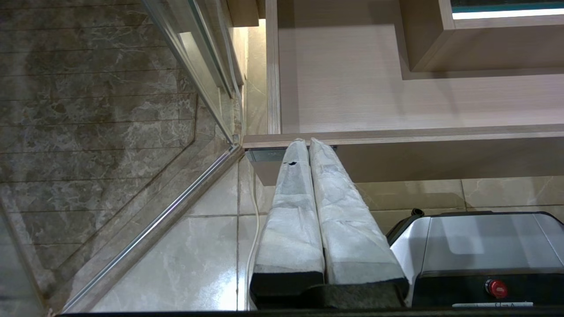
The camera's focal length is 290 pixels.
| sensor-to-point at (248,99) distance (millimetres) | 830 |
| depth reading for the point at (451,279) (millimetres) | 464 |
| the point at (69,56) depth value (millimetres) | 852 |
